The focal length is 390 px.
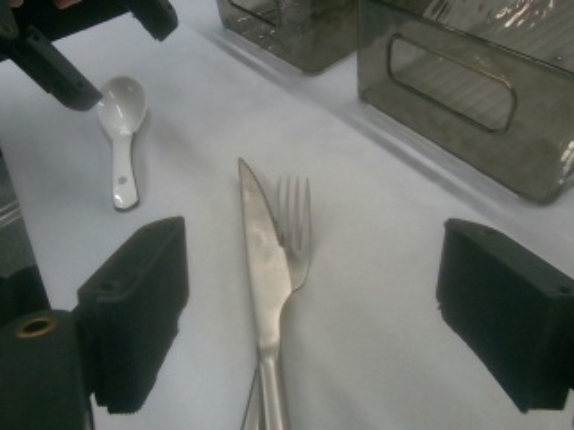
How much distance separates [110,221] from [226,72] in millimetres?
172

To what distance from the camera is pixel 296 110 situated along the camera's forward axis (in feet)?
0.973

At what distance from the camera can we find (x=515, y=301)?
7.4cm

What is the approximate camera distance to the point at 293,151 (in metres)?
0.269

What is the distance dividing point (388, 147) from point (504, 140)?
7.1 centimetres

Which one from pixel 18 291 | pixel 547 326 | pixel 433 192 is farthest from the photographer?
pixel 18 291

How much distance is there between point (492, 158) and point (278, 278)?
0.137 m

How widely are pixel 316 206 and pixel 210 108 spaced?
138 millimetres

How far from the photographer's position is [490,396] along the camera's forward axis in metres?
0.161

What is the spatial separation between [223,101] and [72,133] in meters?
0.128

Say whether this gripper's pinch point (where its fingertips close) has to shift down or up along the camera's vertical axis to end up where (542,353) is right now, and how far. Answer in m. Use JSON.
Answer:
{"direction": "down", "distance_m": 0.018}

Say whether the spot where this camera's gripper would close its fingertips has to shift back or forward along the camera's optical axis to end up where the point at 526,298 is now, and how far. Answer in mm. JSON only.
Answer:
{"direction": "back", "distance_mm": 41}

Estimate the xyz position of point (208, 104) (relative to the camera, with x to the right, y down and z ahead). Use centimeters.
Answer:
(-6.4, -9.0, 31.6)

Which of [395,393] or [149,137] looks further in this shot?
[149,137]

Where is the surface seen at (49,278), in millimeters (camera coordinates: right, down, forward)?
(-141, 38, 227)

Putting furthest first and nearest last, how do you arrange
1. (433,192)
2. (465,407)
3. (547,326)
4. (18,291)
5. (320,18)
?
1. (18,291)
2. (320,18)
3. (433,192)
4. (465,407)
5. (547,326)

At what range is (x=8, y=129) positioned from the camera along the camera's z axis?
0.331 m

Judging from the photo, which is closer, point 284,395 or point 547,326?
point 547,326

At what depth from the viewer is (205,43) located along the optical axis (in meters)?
0.380

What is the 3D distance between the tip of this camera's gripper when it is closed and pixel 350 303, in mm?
93

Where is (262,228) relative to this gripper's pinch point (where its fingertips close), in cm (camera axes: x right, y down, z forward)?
(-1.9, 0.1, 9.7)

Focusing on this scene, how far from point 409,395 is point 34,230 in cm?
24.5

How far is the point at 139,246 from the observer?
8.3 centimetres

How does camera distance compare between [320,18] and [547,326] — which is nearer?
[547,326]

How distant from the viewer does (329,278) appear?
0.670 ft

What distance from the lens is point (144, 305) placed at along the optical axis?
0.073 m

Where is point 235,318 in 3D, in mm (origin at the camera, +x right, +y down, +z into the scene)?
(-26, 52, 196)
